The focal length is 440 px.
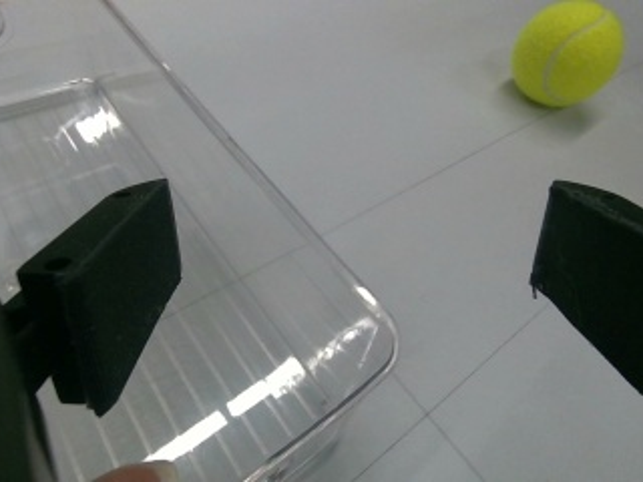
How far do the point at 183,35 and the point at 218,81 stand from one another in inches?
2.50

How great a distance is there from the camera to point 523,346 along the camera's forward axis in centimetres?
18.9

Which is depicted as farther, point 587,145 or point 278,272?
point 587,145

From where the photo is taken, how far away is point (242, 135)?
0.833ft

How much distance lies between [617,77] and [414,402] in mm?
348

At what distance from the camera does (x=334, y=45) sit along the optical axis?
33.3 centimetres

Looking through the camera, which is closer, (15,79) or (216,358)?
(216,358)

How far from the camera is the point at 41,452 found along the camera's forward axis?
47mm

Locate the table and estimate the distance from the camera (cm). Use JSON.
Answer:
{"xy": [386, 121], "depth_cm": 28.1}

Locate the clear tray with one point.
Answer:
(205, 332)

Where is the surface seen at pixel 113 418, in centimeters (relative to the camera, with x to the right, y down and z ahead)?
(-7.1, 6.1, 15.0)

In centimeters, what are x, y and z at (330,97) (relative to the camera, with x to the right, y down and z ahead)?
(0.6, -9.6, 29.0)

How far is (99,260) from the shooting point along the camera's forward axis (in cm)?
7.1

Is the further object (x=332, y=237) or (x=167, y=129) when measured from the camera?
(x=167, y=129)

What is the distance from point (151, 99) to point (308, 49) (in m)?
0.125

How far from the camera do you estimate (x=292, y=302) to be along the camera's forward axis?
0.188m

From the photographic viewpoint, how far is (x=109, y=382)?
0.075 meters

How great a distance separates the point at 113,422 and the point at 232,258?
0.080 meters

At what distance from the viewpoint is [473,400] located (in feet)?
0.557
